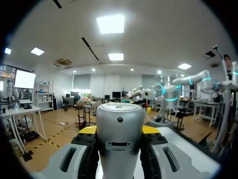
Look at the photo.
Please identify which of point <57, 57> and the probe at <120, 128> is nearest the camera.
=> the probe at <120, 128>
Range to point <78, 37> in centimeters? No need to be exact.
=> approx. 163 centimeters
How much farther off is point <153, 35> than point <94, 27> in centimeters? No need to be exact.
=> approx. 26 centimeters
Now find how far the probe at <120, 128> is from point <176, 124>. [centimeters] No need to be exact.
=> approx. 290 centimeters
How far from point <58, 64> is point <153, 35> in centimeters? No need to be exact.
=> approx. 455 centimeters
Tell me the depth offset from point <176, 124> to point <66, 58>. [centimeters] No need to be exact.
=> approx. 75 centimeters
Checking: how far is point <58, 64> from my camera right now in centimeters? No need to be exact.
=> approx. 313 centimeters
